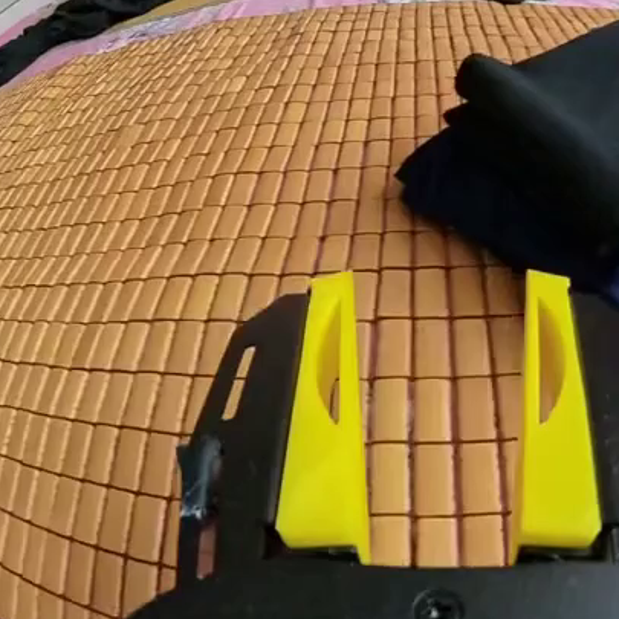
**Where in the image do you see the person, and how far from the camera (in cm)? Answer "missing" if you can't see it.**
missing

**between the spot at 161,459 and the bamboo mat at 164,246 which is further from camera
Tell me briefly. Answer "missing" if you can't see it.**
The bamboo mat at 164,246, I'd say.

